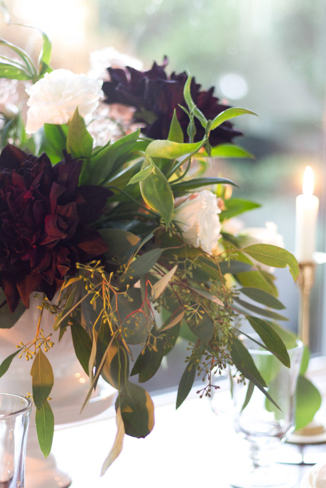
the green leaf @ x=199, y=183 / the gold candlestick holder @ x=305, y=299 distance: 30.9 centimeters
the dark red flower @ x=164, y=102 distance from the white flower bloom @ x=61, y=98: 10.1 centimeters
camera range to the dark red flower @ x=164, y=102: 68.1 centimeters
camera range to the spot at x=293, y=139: 123.2 centimeters
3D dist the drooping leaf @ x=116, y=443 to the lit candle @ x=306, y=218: 44.9 centimeters
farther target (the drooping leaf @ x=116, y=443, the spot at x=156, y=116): the spot at x=156, y=116
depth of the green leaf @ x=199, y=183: 67.2 centimeters
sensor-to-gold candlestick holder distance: 92.1 centimeters
